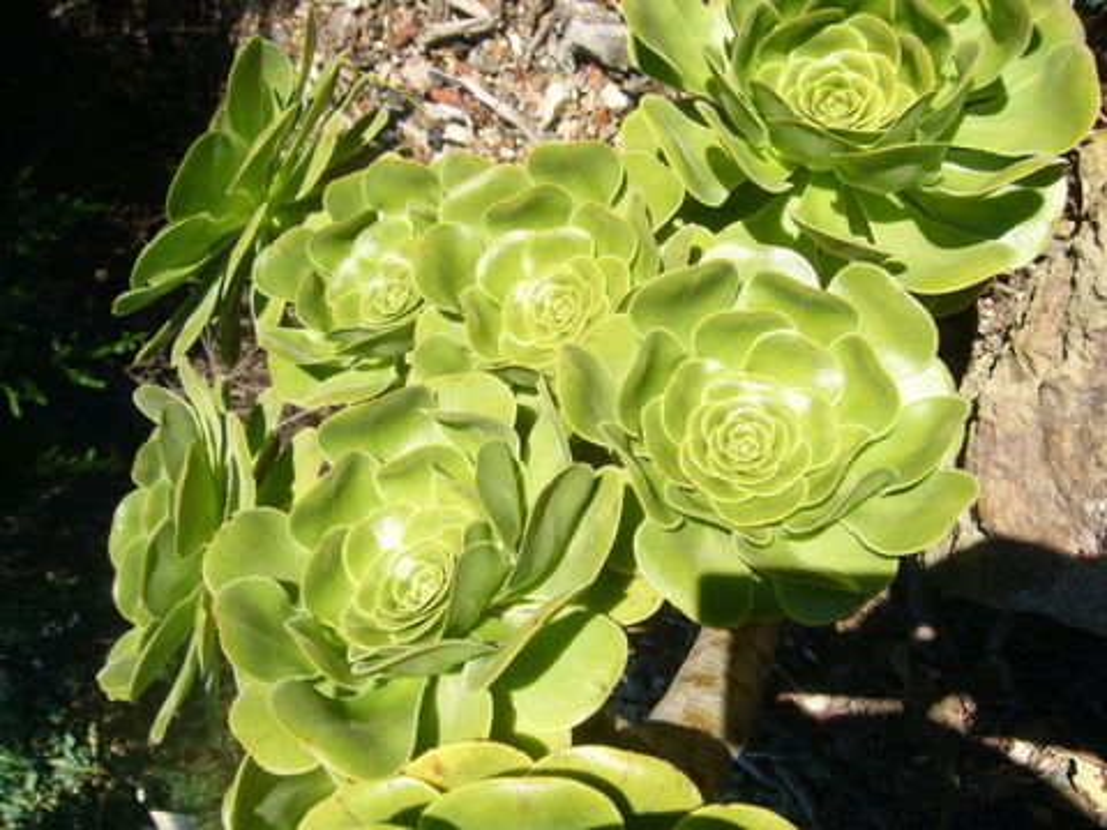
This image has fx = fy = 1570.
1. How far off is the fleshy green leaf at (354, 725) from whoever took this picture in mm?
About 630 mm from the camera.
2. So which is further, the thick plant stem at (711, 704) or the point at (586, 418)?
Farther: the thick plant stem at (711, 704)
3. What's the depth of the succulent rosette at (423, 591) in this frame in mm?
642 mm or so.
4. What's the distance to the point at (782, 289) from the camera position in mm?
Roughly 640 mm.
